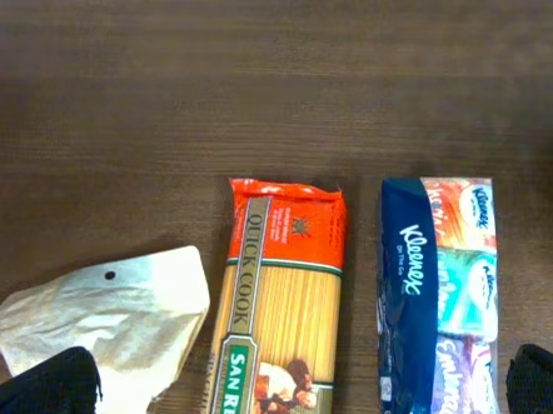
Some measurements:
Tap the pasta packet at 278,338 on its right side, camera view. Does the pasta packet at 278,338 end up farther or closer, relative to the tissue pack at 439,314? farther
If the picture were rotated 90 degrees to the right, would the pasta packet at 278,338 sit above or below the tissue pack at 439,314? above
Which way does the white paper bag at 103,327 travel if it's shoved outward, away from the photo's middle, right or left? left
